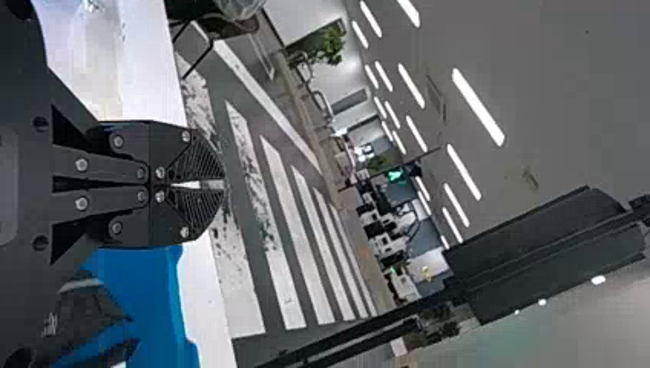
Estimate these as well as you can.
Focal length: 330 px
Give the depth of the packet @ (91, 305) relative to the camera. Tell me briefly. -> About 0.8 ft from the camera.
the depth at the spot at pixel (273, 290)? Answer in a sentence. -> The depth is 8.1 ft.
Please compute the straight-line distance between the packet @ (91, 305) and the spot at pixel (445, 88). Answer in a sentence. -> It's about 18.7 ft.
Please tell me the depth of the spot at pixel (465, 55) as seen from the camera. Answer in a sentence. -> It's 13.6 ft away.
